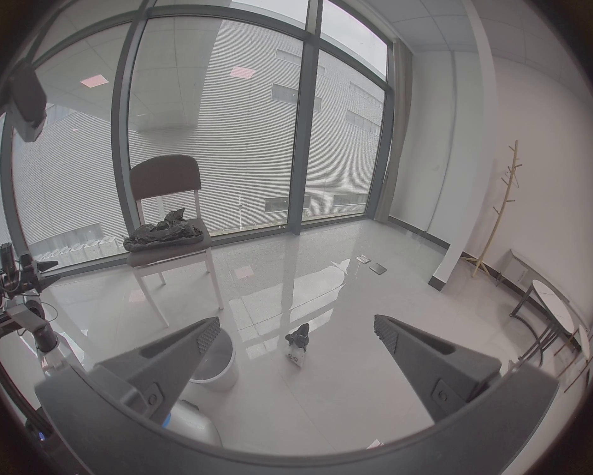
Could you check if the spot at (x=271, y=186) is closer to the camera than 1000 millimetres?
Nope.
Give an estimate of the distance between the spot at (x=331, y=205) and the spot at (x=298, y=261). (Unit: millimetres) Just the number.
1064
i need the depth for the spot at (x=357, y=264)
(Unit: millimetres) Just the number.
1388
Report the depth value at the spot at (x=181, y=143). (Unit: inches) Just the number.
38.3
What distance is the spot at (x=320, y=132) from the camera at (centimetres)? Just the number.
153.9
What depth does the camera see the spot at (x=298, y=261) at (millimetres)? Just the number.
1345
